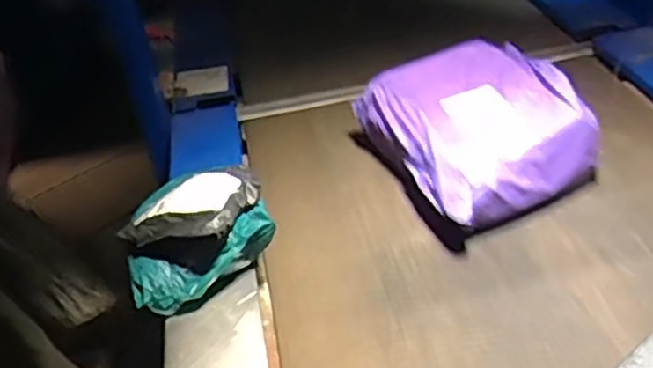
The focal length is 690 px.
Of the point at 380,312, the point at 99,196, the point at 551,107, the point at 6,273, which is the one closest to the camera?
the point at 380,312

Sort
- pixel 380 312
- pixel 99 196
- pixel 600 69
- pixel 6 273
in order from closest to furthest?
pixel 380 312 < pixel 600 69 < pixel 6 273 < pixel 99 196

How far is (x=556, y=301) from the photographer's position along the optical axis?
2.452 ft

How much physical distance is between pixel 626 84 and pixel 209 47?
99.1 centimetres

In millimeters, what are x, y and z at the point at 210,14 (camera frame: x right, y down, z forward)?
(-270, -395, 1618)

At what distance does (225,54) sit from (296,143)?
62.6 centimetres

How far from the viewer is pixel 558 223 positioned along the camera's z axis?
831mm

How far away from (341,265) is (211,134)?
40.1 cm

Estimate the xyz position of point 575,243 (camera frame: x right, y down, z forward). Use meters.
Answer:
(0.293, 0.070, 0.817)

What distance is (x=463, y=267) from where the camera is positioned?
804 millimetres

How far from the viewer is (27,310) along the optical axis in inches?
60.24

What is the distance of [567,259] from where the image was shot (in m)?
0.80

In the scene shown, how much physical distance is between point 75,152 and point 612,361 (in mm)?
2077

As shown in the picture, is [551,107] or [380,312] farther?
[551,107]

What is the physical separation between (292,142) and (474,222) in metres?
0.38

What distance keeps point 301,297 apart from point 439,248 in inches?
7.02

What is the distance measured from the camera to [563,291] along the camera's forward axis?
0.76m

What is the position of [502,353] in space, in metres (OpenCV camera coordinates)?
(0.183, 0.176, 0.719)

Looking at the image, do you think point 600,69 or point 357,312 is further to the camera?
point 600,69

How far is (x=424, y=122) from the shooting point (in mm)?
894

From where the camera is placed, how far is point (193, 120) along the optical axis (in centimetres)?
116.9

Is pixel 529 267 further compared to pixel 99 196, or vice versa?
pixel 99 196

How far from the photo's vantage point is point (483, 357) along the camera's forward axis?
0.72 meters
